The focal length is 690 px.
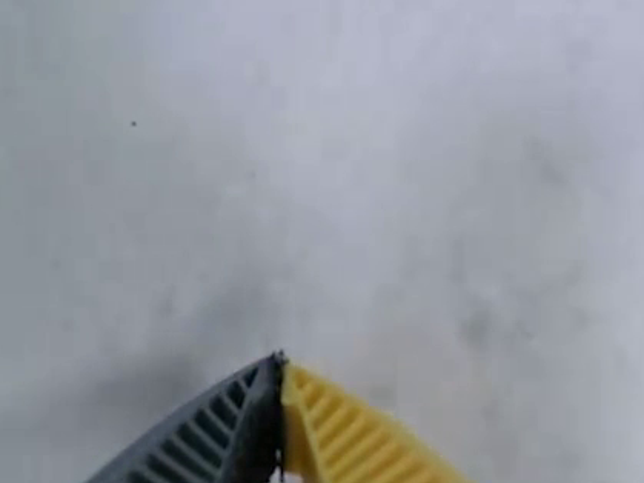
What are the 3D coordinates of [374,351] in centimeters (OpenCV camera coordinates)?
(1.0, 2.2, 13.6)

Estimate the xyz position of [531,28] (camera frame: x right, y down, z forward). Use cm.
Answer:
(4.3, -4.3, 14.3)

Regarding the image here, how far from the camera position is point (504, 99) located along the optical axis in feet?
0.465

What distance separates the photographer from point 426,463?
0.329ft

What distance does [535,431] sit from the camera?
0.449ft

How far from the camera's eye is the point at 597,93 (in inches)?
5.63

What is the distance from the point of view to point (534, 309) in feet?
0.455

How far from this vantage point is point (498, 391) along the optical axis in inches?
5.39

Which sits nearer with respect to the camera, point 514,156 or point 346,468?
point 346,468

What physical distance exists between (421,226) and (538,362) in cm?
3.6

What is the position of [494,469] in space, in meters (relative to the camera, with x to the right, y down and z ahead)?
(0.034, 0.045, 0.136)

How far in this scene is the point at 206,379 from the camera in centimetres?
13.3

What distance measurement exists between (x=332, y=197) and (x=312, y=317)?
0.024m

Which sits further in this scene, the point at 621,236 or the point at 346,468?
the point at 621,236

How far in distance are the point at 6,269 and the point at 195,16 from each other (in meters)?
0.061

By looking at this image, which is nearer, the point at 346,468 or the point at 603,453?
the point at 346,468

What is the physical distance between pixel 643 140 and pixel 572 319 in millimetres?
39

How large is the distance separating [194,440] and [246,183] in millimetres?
53

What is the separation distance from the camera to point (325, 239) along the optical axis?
137 mm

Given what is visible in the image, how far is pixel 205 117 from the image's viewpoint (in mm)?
137
